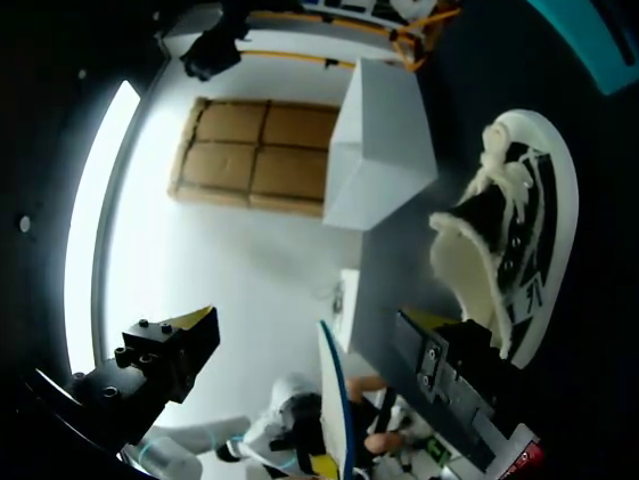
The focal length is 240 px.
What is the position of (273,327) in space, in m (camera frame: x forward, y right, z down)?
(1.517, -0.297, 0.588)

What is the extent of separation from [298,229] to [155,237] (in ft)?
3.552

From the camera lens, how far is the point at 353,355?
1.562 m

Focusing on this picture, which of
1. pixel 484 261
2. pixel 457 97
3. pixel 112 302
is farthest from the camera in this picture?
pixel 112 302

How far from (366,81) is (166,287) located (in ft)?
5.675

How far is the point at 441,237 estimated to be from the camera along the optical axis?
0.665ft

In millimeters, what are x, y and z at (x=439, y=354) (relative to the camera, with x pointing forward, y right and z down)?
(71, 43, 41)

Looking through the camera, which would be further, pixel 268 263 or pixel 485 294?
pixel 268 263

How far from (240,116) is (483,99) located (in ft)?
5.347

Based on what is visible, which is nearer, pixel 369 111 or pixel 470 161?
pixel 470 161

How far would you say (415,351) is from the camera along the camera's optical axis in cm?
8.7

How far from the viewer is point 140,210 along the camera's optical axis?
1.499 meters

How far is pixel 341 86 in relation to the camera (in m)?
1.717

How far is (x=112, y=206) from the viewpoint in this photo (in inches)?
56.46

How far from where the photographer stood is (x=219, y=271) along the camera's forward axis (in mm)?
1516

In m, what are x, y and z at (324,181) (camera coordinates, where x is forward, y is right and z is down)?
(1.473, 0.030, -0.361)

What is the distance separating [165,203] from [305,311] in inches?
50.80

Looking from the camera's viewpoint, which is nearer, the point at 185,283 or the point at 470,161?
the point at 470,161

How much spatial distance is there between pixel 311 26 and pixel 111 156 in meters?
1.974

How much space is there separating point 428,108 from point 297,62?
6.267ft

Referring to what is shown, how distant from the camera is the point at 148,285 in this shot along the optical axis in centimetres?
144.7

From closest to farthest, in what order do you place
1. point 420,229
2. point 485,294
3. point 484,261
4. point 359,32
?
point 484,261 < point 485,294 < point 420,229 < point 359,32

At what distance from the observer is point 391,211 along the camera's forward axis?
55.5cm
